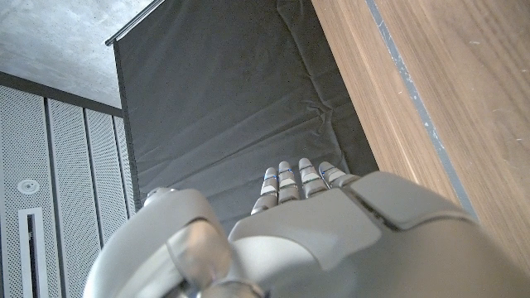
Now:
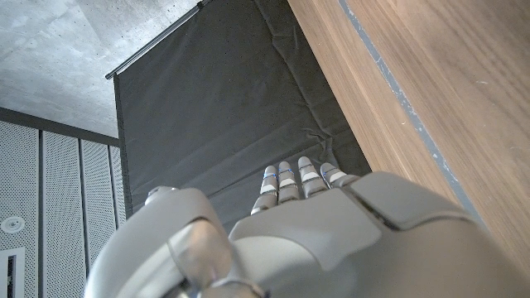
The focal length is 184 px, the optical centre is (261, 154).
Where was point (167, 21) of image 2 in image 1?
out of view
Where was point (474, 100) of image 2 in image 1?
[465, 63]
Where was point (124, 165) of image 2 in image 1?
[128, 134]
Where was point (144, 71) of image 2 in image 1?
[144, 37]
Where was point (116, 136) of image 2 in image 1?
[119, 106]
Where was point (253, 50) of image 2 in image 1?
[256, 16]
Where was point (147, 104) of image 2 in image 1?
[148, 73]
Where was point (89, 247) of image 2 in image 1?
[100, 211]
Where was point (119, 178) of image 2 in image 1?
[124, 146]
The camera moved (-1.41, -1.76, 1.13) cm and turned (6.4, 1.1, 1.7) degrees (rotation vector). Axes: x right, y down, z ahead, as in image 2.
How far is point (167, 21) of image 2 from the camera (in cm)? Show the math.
Same point in image 1: out of view, so can't triangulate
Depth ≈ 92.6 cm
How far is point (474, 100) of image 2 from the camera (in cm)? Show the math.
Same point in image 1: (465, 63)
Lens distortion: small, but non-square pixels can throw off triangulation
Depth ≈ 17.3 cm
